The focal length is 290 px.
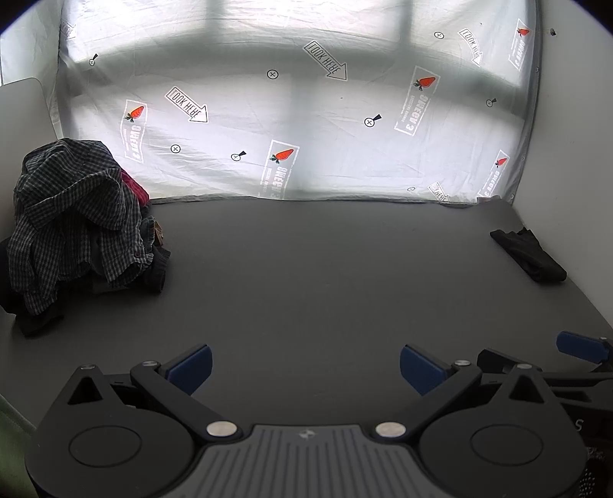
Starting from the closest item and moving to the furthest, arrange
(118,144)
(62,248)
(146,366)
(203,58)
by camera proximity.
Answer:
(146,366), (62,248), (203,58), (118,144)

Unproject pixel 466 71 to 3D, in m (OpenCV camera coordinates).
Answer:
(0.505, -0.646, 0.605)

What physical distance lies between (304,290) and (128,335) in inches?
13.81

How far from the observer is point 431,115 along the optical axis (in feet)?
2.336

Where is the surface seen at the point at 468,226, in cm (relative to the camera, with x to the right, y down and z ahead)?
(56.4, -17.7, 85.3)

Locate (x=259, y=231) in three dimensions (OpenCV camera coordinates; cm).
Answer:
(-11.4, -11.9, 72.1)

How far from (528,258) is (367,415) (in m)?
0.716

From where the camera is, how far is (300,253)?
66.3cm

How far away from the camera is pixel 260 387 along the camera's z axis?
1.323 ft

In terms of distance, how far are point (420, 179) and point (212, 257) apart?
719 millimetres

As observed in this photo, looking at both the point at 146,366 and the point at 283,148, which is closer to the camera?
the point at 146,366

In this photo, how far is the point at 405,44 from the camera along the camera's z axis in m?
0.567

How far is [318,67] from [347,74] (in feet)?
0.262

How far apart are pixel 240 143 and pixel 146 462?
0.832 meters

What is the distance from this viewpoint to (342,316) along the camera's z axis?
1.720 ft

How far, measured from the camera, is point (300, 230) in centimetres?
73.9

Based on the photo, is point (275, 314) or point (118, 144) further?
point (118, 144)

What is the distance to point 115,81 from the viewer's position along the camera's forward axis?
541 mm

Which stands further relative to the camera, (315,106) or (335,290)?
(315,106)

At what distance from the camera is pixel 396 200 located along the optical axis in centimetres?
93.1

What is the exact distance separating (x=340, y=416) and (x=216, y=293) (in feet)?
1.077

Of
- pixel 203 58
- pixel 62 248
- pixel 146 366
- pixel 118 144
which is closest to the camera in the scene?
pixel 146 366

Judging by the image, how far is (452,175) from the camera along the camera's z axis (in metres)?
0.879
